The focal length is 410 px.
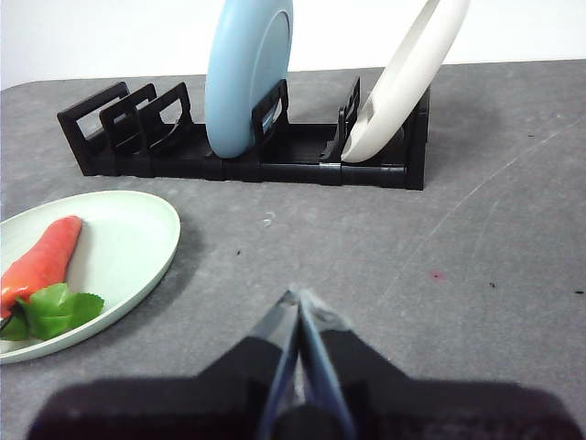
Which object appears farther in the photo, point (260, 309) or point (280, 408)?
point (260, 309)

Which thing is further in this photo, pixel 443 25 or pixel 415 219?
pixel 415 219

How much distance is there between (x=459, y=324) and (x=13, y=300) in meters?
0.295

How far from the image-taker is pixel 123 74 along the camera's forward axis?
0.869 m

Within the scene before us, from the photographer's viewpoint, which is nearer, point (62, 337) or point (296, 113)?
point (62, 337)

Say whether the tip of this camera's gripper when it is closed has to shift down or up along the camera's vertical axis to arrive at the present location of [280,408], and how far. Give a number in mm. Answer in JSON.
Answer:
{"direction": "down", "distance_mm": 18}

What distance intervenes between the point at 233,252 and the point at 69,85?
75.7 centimetres

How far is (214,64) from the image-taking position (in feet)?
1.152

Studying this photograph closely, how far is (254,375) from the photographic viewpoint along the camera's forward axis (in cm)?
7.9

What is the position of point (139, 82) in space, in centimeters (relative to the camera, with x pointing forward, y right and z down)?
(83.3, -32.3, -27.3)

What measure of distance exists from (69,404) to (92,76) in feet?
3.250

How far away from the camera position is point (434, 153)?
44.7 centimetres

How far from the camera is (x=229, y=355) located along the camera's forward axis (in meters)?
0.088

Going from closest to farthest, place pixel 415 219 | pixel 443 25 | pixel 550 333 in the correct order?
pixel 550 333 < pixel 443 25 < pixel 415 219

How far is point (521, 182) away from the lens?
1.250ft

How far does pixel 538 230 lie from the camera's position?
12.77 inches

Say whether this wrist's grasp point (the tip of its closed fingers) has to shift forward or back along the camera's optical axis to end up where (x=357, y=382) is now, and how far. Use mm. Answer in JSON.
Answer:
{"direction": "back", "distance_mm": 67}

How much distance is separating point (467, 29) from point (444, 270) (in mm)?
512

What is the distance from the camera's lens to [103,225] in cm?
39.4

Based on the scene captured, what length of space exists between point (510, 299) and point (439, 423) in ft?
0.823

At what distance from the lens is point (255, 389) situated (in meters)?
0.064

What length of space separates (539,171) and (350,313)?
247 mm

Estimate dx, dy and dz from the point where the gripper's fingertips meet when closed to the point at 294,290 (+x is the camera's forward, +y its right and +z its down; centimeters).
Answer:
(17.1, -0.4, 2.7)

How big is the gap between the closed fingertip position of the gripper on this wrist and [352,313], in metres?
0.155

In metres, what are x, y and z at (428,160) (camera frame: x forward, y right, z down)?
(0.437, 0.136, -0.061)

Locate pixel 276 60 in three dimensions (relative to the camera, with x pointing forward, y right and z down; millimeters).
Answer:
(438, -26, -167)

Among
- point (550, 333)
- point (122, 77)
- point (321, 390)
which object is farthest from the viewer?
point (122, 77)
